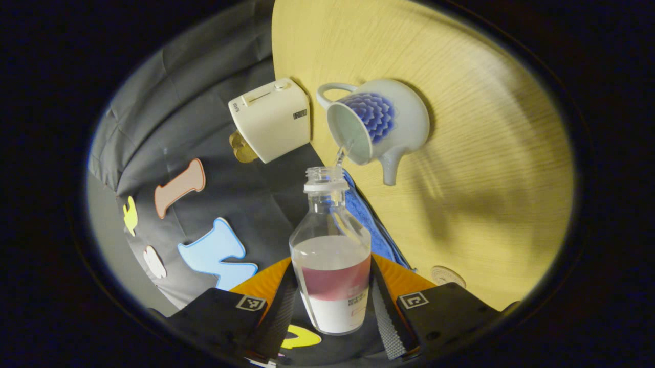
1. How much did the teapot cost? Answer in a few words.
Can't tell from the photo.
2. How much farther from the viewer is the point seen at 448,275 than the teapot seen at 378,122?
~8.4 cm
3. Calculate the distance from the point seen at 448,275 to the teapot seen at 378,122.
~26.7 cm
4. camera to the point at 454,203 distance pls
~12.0 cm
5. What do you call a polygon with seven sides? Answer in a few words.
A heptagon.
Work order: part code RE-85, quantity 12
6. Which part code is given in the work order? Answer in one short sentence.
The part code is RE-85.
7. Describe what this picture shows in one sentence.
A gripper holds a clear bottle below a tilted white and blue teapot, with a cream toaster-like box and flat colourful shapes on a dark cloth beside a pale wooden surface.
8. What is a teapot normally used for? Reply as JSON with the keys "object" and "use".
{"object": "teapot", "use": "brewing and pouring tea"}
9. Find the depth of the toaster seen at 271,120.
~28.5 cm
